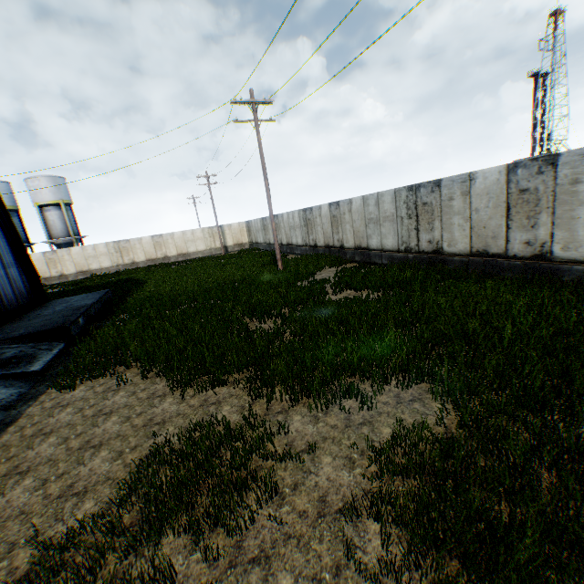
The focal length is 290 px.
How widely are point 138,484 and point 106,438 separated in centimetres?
165

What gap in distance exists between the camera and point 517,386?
4355mm

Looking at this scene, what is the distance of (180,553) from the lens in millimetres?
3055

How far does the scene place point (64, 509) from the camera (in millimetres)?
3797

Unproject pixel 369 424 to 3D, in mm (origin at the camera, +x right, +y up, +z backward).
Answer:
(1173, -2019, -4441)

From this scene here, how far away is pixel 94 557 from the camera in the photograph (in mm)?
3152

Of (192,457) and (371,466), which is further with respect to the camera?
(192,457)

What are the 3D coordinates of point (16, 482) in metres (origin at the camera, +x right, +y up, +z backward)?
(-4.14, -2.86, -4.39)

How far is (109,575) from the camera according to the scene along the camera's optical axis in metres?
2.73

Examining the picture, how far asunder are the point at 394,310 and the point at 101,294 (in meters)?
16.1

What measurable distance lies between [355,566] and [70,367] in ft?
28.2

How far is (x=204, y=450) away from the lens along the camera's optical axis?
417 cm

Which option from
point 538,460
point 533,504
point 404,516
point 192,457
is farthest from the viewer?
point 192,457

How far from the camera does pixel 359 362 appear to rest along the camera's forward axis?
580 centimetres

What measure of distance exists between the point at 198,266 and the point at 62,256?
19.7 m

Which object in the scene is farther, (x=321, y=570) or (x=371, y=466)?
(x=371, y=466)

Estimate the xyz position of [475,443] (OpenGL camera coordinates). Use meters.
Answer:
(2.22, -1.83, -3.53)

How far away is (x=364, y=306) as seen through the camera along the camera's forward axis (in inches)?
357

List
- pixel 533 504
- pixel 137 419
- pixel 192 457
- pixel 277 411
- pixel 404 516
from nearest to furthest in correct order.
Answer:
pixel 533 504 < pixel 404 516 < pixel 192 457 < pixel 277 411 < pixel 137 419

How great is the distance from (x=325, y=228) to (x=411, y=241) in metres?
7.87

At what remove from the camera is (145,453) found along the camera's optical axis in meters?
4.56

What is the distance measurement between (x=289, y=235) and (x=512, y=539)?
24904mm

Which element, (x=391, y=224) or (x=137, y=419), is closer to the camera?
(x=137, y=419)
